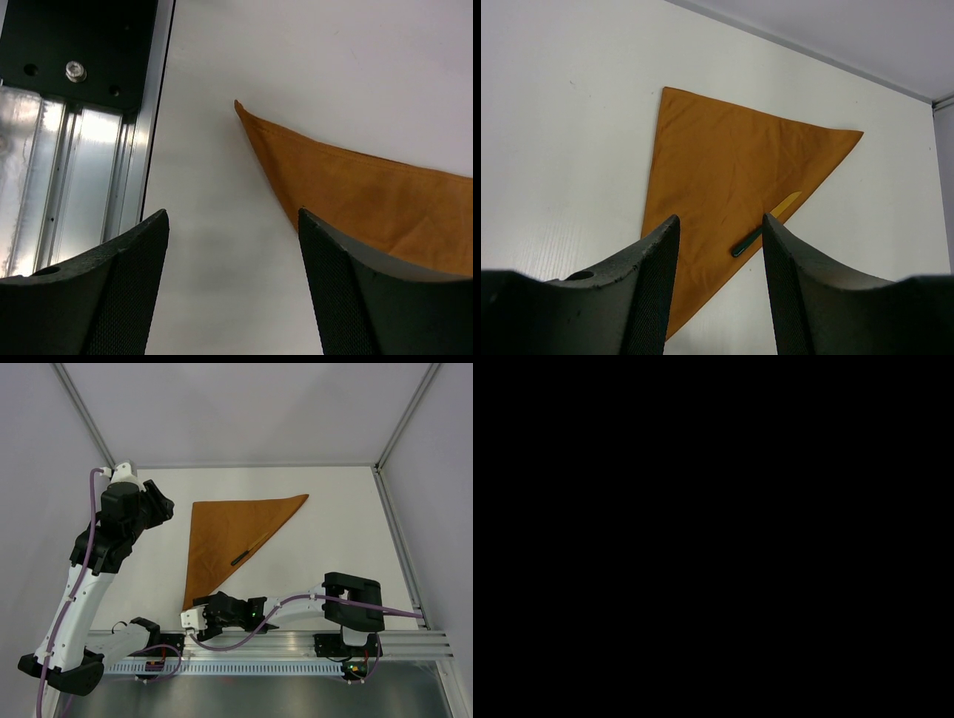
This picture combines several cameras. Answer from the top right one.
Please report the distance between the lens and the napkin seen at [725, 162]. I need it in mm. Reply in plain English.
The camera is separated from the napkin seen at [725, 162] by 541 mm.

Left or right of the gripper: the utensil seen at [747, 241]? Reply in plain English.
In the photo, the utensil seen at [747, 241] is found to the right of the gripper.

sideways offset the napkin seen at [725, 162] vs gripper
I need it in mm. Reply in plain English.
The horizontal offset in the image from the tool tip to the napkin seen at [725, 162] is 9 mm right.

